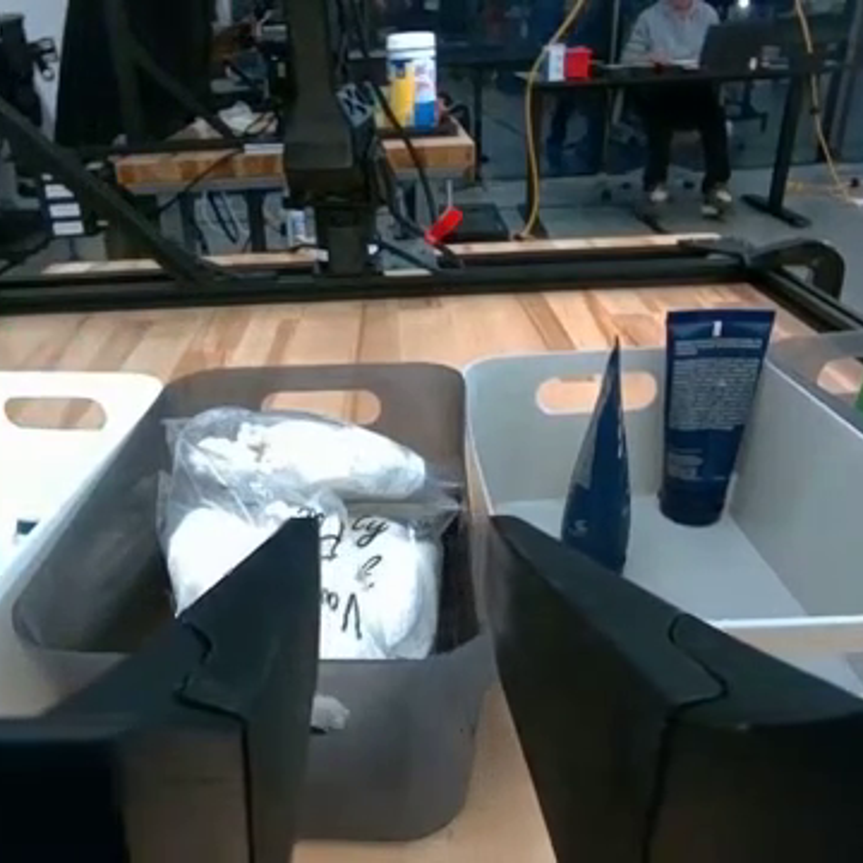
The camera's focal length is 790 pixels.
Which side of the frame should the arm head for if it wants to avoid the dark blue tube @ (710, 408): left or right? left
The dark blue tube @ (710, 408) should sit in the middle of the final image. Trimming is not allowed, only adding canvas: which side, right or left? right
